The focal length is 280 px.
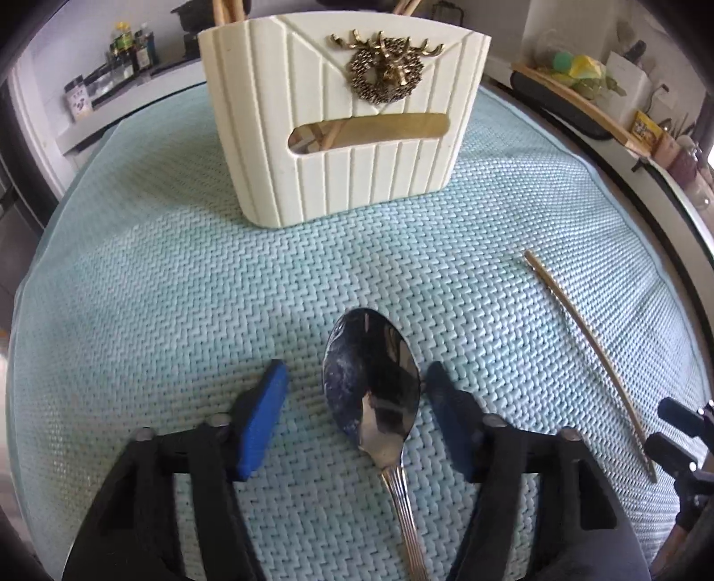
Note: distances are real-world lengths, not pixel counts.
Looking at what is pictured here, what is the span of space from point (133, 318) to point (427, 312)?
0.572 feet

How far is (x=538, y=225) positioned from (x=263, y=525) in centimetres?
26.6

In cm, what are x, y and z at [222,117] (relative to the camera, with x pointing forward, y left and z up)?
(10.0, 6.3, 8.5)

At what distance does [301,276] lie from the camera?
15.0 cm

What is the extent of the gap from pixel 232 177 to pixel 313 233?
2.39 inches

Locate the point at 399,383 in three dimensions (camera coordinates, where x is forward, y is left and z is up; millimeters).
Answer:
(105, -18, -35)

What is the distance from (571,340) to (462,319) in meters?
0.083

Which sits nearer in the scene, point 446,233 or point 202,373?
point 202,373

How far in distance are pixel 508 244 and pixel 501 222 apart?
24 millimetres

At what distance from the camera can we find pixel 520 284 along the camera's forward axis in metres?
0.152

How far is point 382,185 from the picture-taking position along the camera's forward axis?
16.6cm

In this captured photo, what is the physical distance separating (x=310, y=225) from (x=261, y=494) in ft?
0.500

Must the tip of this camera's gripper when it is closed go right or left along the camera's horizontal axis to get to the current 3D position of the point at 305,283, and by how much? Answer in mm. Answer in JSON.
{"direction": "left", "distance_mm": 27}

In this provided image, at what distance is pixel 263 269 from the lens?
15.2cm

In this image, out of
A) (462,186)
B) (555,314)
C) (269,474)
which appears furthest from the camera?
(462,186)

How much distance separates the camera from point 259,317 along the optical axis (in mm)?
136

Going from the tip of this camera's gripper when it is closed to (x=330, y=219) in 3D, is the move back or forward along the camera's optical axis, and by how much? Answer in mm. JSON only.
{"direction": "forward", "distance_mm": 43}

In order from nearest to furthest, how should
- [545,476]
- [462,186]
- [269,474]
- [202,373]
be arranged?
[545,476]
[269,474]
[202,373]
[462,186]

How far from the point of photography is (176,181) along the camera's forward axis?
195 mm

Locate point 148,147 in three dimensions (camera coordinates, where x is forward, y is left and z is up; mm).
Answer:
(237, 260, 187)

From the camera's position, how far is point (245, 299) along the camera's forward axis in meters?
0.141

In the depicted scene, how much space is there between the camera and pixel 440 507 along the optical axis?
0.091 meters

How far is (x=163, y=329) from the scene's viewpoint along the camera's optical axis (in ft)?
0.419

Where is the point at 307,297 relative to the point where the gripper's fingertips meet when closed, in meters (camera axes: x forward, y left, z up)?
(0.012, 0.025, 0.034)

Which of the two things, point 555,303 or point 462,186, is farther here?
point 462,186

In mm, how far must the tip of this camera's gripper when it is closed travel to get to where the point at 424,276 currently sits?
63

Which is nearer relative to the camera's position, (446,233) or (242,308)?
(242,308)
